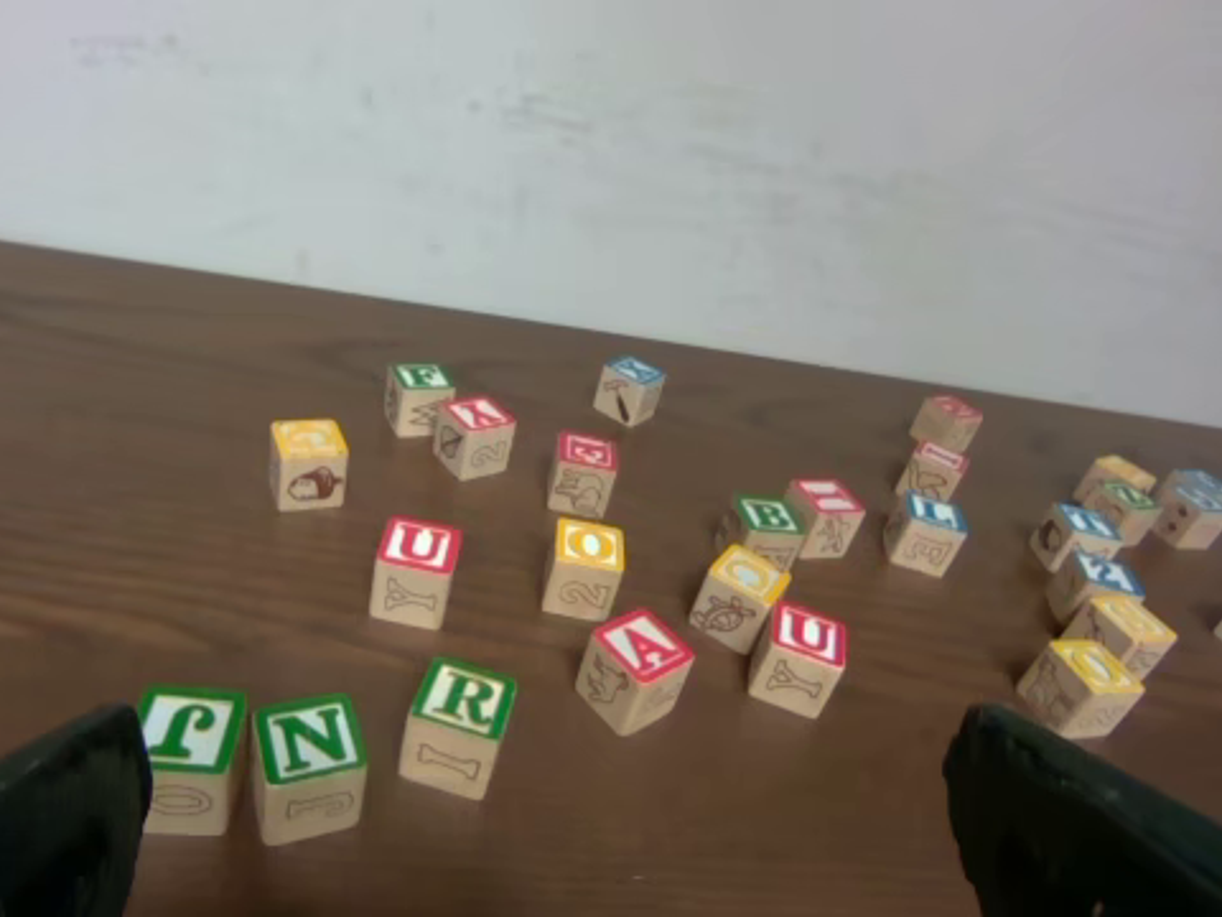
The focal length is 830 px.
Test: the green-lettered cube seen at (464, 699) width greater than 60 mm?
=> nope
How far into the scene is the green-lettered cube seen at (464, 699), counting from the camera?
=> 27.1 cm
